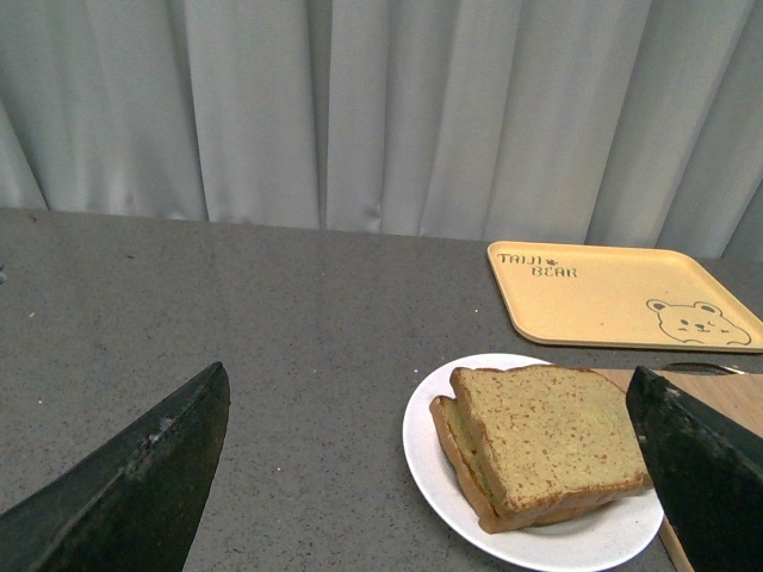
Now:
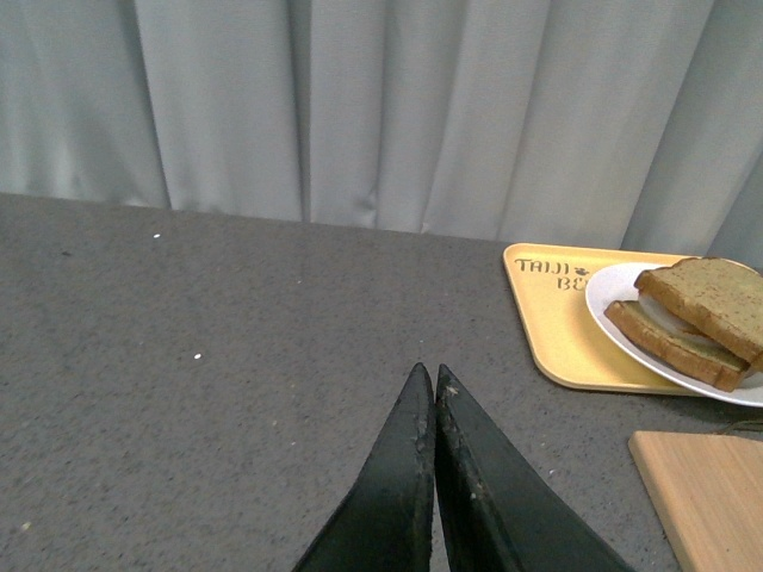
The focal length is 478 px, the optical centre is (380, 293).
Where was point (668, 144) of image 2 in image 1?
[616, 157]
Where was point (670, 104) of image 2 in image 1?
[613, 125]
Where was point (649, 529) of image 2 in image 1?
hidden
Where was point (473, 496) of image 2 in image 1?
on the gripper
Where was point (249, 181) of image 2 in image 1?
[276, 196]
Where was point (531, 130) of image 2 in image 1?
[505, 148]
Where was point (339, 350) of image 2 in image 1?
[359, 322]
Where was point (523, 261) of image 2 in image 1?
[504, 255]
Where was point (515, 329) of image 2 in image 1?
[498, 305]
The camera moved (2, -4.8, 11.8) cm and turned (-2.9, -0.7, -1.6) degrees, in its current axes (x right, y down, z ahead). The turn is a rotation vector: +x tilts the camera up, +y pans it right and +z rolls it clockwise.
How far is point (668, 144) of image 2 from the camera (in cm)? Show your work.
Match in image 1: (616, 157)
Lens distortion: small
Corrected for the turn = (616, 157) rotated by (2.9, 0.7, 1.6) degrees = (631, 136)
Parallax in x = 631 − 668 = -37 px
Pixels from centre = 631 − 380 = 251 px
Depth = (focal length × move right − pixels from centre × move ahead) / parallax = (478 × 2 − 251 × 11.8) / (-37) = (956 − 2961.8) / (-37) = -2005.8 / (-37) = 54.2 cm
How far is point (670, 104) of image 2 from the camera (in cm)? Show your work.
Match in image 1: (613, 125)
Lens distortion: small
Corrected for the turn = (613, 125) rotated by (2.9, 0.7, 1.6) degrees = (630, 103)
Parallax in x = 630 − 670 = -40 px
Pixels from centre = 630 − 380 = 250 px
Depth = (focal length × move right − pixels from centre × move ahead) / parallax = (478 × 2 − 250 × 11.8) / (-40) = (956 − 2950) / (-40) = -1994 / (-40) = 49.9 cm
